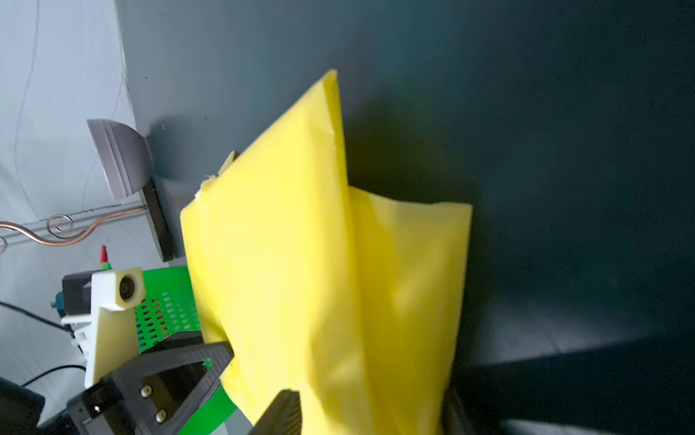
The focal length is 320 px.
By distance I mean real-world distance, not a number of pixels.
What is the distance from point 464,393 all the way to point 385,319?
0.104 feet

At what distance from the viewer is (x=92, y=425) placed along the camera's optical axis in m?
0.22

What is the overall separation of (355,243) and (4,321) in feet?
3.17

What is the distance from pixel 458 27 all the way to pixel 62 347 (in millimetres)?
986

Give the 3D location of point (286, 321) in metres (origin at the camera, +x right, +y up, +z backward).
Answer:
(-0.023, -0.038, -0.126)

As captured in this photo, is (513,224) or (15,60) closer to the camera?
(513,224)

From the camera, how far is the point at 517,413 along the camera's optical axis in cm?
7.8

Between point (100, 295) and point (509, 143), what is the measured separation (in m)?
0.28

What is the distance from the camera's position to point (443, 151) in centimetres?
8.1

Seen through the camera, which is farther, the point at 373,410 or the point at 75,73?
the point at 75,73

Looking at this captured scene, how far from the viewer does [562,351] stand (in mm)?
66

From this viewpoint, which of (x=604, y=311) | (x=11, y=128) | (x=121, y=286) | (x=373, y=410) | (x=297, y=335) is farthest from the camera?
(x=11, y=128)

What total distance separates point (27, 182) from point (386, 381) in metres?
0.92

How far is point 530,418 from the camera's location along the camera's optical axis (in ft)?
0.25

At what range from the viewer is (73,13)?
1.543 feet

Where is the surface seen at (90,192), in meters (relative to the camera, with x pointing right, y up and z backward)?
(-0.630, 0.055, -0.821)

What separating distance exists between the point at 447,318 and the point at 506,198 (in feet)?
0.11

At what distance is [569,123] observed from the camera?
5.8cm

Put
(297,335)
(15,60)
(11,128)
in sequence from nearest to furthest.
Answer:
1. (297,335)
2. (15,60)
3. (11,128)

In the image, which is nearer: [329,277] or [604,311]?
[604,311]

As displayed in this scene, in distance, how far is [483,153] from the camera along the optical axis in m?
0.07

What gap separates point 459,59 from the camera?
7.2 cm

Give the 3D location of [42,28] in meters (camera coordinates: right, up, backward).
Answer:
(-0.419, 0.242, -0.471)
